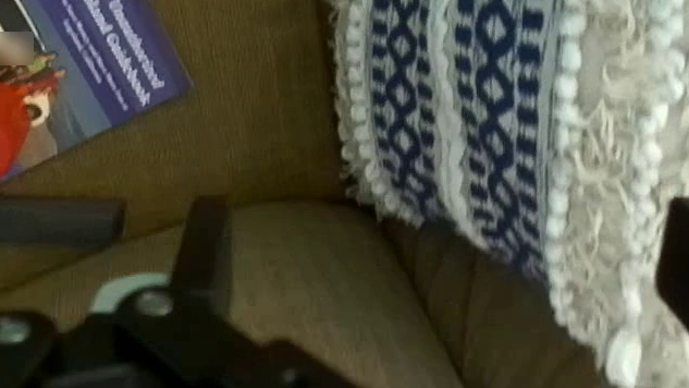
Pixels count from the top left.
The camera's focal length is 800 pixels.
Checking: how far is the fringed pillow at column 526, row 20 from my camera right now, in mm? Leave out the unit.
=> 513
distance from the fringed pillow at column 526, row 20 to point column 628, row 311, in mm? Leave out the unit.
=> 196
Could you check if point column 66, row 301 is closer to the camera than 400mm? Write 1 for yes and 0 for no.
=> 0
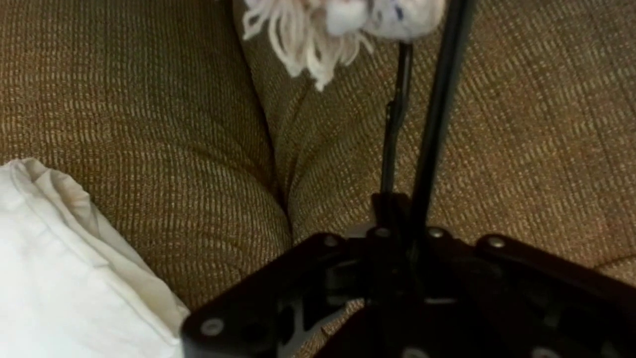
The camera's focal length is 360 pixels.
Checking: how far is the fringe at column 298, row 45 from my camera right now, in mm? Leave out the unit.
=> 104
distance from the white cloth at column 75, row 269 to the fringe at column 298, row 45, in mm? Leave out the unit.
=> 161
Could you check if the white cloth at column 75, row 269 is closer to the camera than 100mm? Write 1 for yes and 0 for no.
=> 0
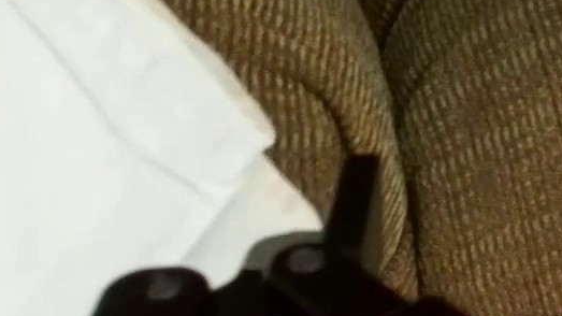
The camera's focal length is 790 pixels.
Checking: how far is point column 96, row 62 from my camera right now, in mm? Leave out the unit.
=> 201
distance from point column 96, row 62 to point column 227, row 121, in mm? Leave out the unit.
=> 36
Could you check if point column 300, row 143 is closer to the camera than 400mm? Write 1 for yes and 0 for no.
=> 1
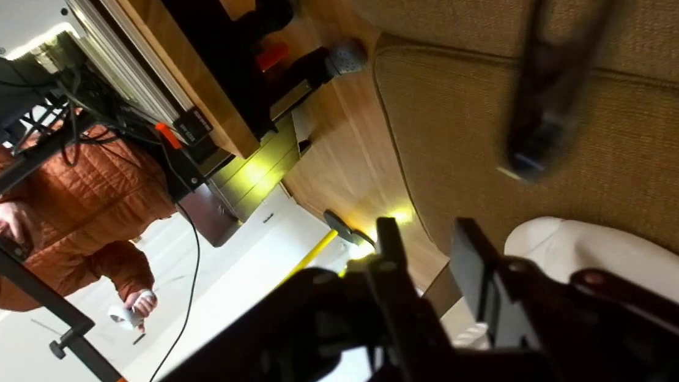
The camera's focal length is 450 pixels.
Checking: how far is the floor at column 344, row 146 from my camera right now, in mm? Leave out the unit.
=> 2176
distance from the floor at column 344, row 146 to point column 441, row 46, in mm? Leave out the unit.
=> 1611
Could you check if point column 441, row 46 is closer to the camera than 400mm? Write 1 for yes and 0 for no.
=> 0
